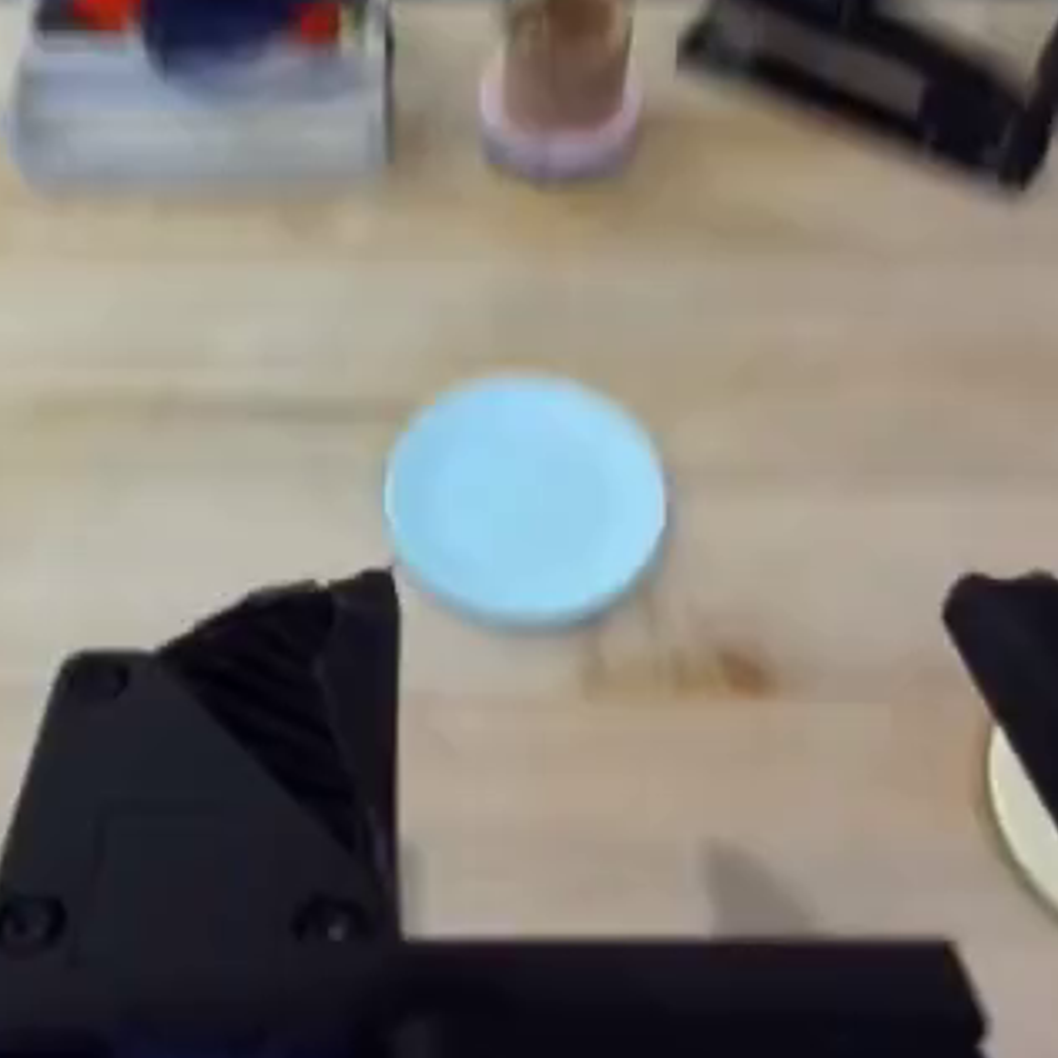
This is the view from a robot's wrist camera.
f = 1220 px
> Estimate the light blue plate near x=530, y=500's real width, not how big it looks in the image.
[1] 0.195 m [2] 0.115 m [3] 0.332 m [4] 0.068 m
2
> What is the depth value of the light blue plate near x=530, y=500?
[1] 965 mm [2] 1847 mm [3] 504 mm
3
